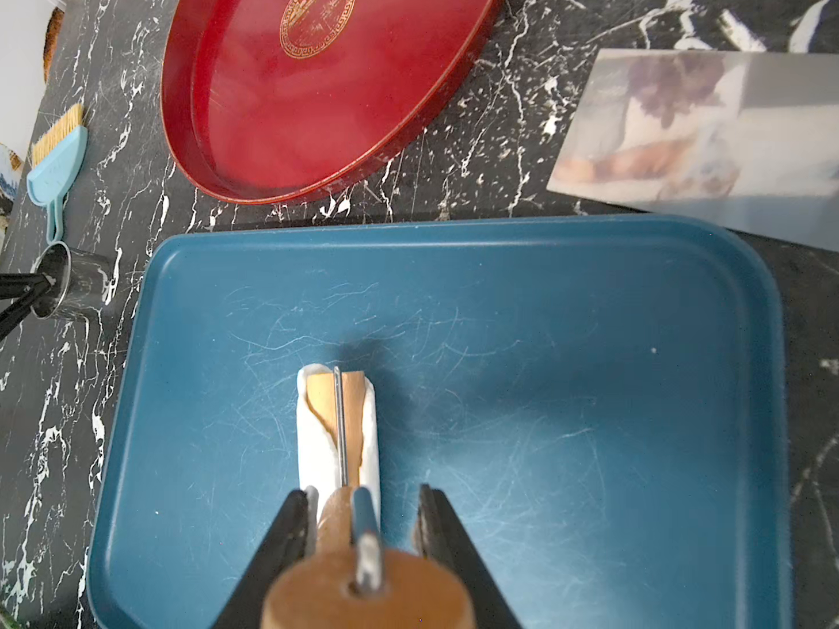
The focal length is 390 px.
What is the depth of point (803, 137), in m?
0.15
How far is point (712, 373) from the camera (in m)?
0.15
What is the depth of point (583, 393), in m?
0.17
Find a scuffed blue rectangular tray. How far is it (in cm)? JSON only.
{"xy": [567, 351], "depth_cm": 17.2}
